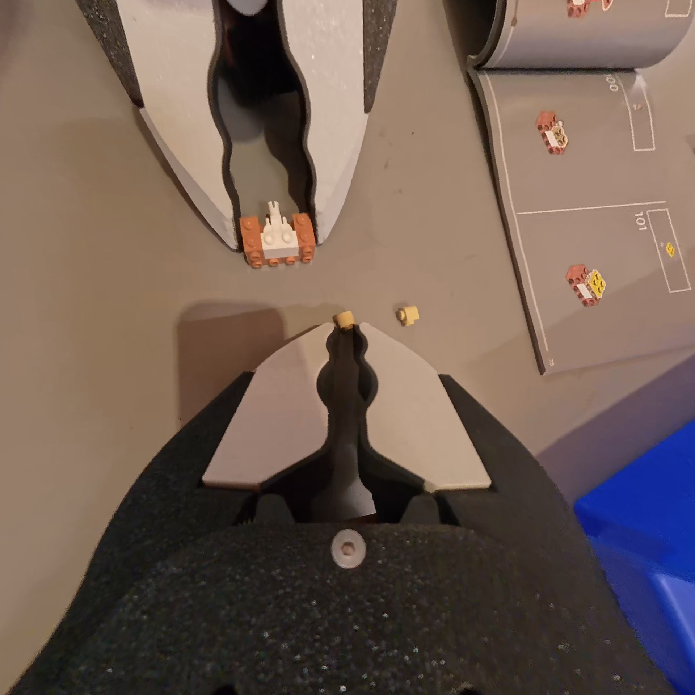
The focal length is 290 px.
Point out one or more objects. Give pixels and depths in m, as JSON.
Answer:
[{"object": "mat", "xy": [582, 180], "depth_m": 0.182}, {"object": "blue bin", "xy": [639, 526], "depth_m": 0.122}, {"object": "brick assembly", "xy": [278, 240], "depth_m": 0.132}]

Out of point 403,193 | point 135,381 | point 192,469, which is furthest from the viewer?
point 403,193

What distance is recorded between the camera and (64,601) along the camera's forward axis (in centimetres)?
11.5

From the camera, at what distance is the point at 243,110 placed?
0.154m

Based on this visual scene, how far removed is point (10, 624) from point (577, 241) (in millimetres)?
324

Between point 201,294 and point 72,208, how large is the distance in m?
0.069

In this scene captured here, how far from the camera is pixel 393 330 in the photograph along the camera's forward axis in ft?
0.502

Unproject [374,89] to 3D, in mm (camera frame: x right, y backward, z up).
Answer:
(10, -108, 96)

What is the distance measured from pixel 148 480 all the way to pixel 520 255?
0.195 metres

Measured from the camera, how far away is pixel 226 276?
142mm

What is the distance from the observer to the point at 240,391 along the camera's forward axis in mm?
87

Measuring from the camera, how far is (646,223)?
0.617 ft

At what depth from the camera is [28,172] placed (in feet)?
0.435

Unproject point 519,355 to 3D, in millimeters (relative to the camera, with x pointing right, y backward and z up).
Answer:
(96, -163, -5)

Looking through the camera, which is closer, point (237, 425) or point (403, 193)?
point (237, 425)

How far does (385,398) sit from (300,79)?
0.371 ft

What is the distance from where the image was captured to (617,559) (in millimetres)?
115

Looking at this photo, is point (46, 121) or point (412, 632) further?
point (46, 121)
